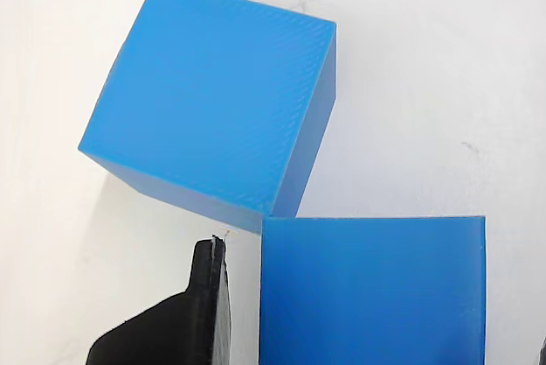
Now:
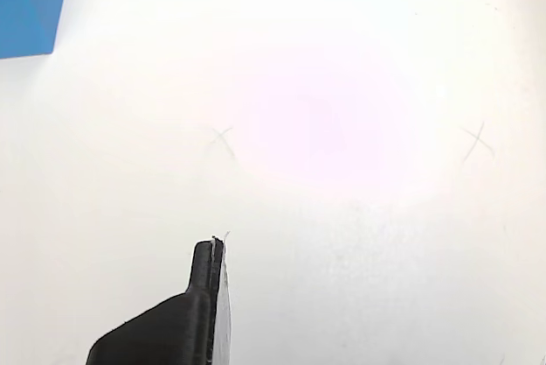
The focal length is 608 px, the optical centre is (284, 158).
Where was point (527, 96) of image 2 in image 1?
out of view
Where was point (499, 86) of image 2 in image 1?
out of view
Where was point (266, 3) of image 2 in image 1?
out of view
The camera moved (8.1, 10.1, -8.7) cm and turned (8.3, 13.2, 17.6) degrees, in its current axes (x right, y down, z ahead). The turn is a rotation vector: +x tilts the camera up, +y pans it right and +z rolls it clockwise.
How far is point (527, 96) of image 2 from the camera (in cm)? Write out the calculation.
Match in image 1: out of view, so can't triangulate
Depth ~ 25.1 cm
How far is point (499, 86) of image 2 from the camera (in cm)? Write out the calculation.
Match in image 1: out of view, so can't triangulate
Depth ~ 25.1 cm
